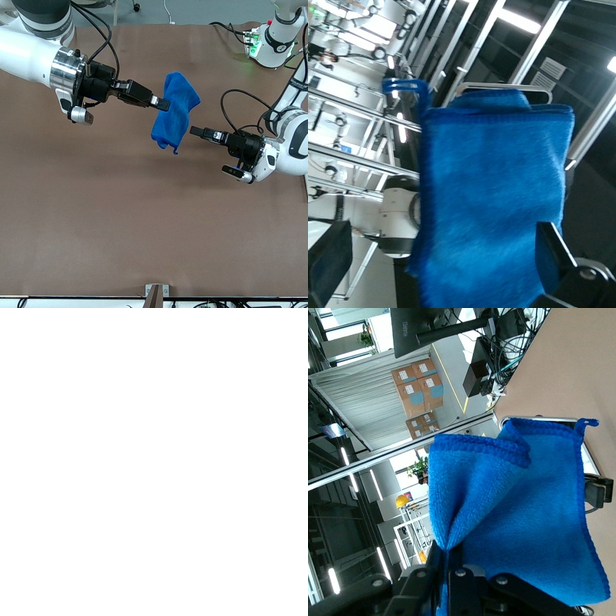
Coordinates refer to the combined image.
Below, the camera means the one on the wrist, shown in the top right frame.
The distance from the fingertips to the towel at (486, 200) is 3.2 centimetres.
